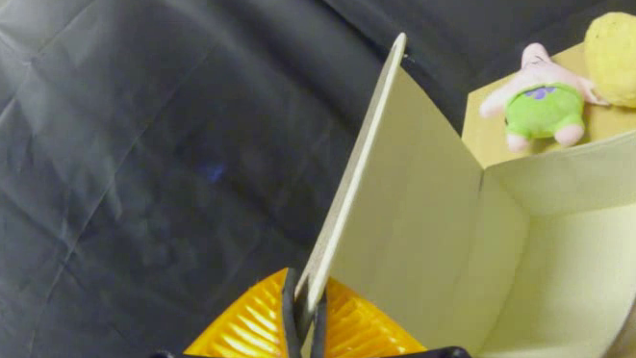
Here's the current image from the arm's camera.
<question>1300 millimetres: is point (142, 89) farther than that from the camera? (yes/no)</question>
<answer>No</answer>
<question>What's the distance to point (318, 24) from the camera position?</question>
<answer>68.7 centimetres</answer>
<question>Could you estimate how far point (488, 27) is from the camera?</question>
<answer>55.7 centimetres</answer>
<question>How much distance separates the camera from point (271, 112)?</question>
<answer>69.7 centimetres</answer>
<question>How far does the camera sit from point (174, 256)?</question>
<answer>62.5 centimetres</answer>
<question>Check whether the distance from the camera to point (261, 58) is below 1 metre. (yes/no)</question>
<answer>Yes</answer>
